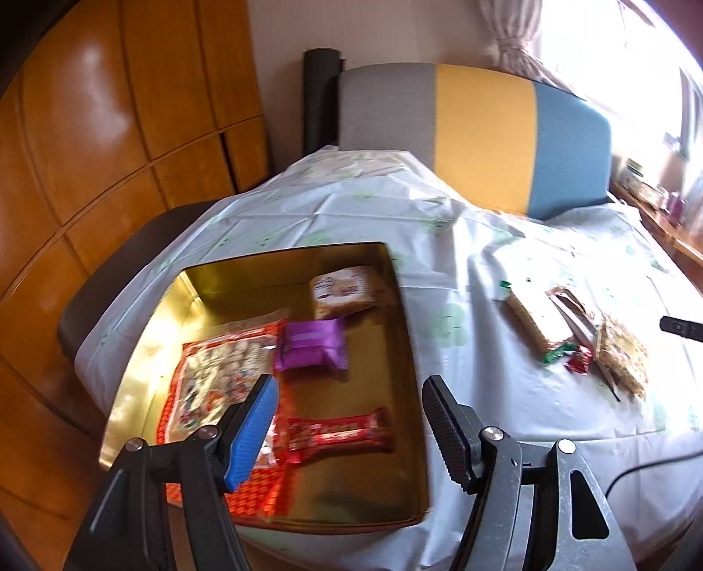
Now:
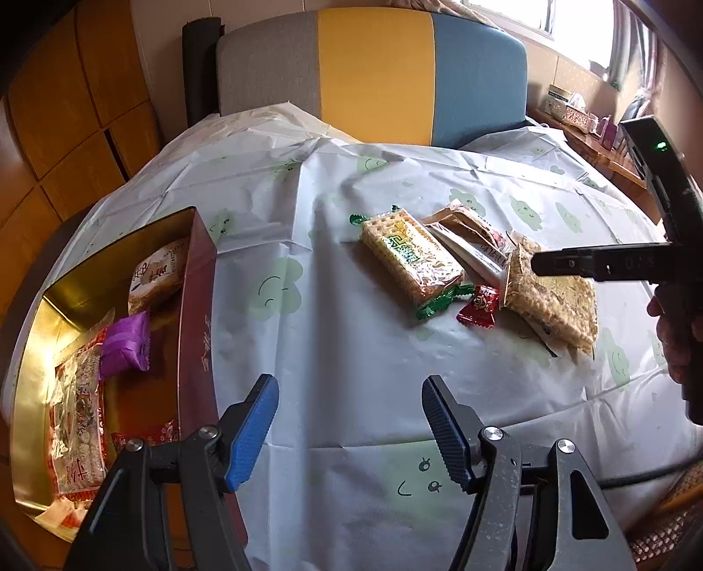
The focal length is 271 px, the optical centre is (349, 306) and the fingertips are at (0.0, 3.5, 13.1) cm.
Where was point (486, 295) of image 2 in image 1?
[583, 352]
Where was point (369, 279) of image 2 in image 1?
[512, 330]
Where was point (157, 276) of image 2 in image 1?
[351, 293]
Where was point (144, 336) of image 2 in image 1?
[340, 340]
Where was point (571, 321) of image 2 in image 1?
[633, 373]
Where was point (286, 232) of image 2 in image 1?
[453, 283]
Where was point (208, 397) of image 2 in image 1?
[415, 400]
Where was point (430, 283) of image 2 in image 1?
[553, 339]
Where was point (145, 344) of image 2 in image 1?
[342, 348]
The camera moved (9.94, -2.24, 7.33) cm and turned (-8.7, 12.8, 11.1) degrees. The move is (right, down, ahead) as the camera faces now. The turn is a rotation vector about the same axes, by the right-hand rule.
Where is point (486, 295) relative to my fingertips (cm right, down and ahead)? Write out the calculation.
Same point in image 1: (583, 352)
Lens distortion: too large to triangulate
Depth: about 18.6 cm
Right of the camera: about 10.4 cm
Down from the camera: about -0.9 cm
Offset = (right, down, depth) - fingertips = (10.4, -0.9, 18.6) - (0.0, 3.5, 13.1) = (10.4, -4.4, 5.5) cm
Would the fingertips close on that exact spot? no
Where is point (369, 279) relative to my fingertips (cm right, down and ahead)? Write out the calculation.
Same point in image 1: (512, 330)
Lens distortion: too large to triangulate
Depth: about 21.0 cm
Right of the camera = (x - centre x) * depth / focal length = (369 - 349) * 21.0 / 271 = 1.5 cm
Down from the camera = (y - centre y) * depth / focal length = (279 - 306) * 21.0 / 271 = -2.1 cm
Offset = (right, down, depth) - fingertips = (1.5, -2.1, 21.0) - (0.0, 3.5, 13.1) = (1.5, -5.6, 7.9) cm
Would the fingertips close on that exact spot? no
